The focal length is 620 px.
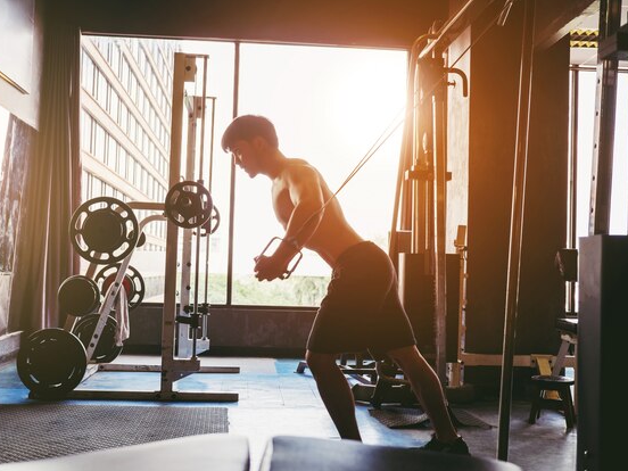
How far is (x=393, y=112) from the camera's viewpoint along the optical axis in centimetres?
601

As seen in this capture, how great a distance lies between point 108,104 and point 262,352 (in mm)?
25165

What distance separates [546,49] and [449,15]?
150cm

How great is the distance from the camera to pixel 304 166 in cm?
229

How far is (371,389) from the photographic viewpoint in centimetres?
396

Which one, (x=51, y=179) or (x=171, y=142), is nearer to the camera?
(x=171, y=142)

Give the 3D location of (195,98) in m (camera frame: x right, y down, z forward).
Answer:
(-0.83, -0.95, 4.28)

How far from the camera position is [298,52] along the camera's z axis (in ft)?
19.7

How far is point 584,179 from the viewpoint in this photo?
599cm

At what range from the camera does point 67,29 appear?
5648 mm

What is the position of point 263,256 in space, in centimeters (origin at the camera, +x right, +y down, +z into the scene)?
(-18, 7, 217)

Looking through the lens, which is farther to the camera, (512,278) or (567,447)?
(567,447)

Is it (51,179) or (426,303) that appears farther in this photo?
(51,179)

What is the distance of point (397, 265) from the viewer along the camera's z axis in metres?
3.70

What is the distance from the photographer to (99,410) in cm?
350

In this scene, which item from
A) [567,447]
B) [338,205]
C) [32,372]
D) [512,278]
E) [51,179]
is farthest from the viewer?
[51,179]

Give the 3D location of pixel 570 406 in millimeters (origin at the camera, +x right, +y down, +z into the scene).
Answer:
(1454, 971, 3522)

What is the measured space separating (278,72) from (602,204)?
4.61m

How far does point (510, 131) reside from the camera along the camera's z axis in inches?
182

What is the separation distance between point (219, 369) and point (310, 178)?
120 inches

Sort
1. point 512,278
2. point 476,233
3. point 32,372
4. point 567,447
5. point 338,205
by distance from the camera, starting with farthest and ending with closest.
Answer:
point 476,233 > point 32,372 > point 567,447 > point 338,205 > point 512,278

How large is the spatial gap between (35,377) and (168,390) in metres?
0.81

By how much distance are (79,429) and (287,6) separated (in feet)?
14.2
